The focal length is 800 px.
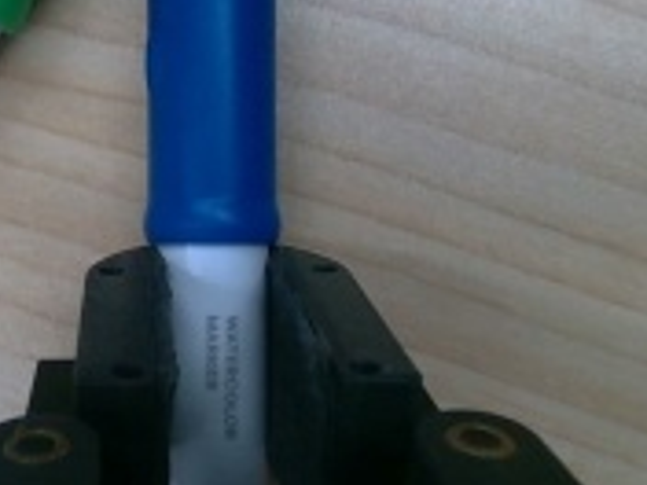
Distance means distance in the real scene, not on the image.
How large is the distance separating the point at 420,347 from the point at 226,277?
0.04 meters

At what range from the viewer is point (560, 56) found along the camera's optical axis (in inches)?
4.65

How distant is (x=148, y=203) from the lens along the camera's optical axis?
86 millimetres

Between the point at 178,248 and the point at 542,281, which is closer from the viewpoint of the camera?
the point at 178,248

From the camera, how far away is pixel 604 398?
119 millimetres

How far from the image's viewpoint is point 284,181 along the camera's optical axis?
0.11 metres

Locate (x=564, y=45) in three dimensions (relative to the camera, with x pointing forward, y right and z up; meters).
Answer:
(0.118, 0.031, 0.027)

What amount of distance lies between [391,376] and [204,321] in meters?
0.02

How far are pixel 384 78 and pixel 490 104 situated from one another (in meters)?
0.01

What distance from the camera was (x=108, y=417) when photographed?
6.6cm

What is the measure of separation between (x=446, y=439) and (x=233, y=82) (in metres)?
0.04

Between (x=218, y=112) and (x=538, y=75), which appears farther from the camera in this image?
(x=538, y=75)

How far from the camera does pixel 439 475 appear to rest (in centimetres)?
6.6

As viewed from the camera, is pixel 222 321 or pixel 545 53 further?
pixel 545 53

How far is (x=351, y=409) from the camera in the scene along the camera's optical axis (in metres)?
0.07

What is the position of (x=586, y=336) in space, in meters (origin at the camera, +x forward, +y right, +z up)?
(0.119, 0.035, -0.013)

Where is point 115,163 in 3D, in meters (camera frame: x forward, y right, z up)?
(0.109, -0.029, 0.011)

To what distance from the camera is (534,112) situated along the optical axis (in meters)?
0.12

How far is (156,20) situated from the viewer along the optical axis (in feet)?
0.27

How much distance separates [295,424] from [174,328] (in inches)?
0.67

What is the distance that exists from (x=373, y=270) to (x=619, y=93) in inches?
1.60
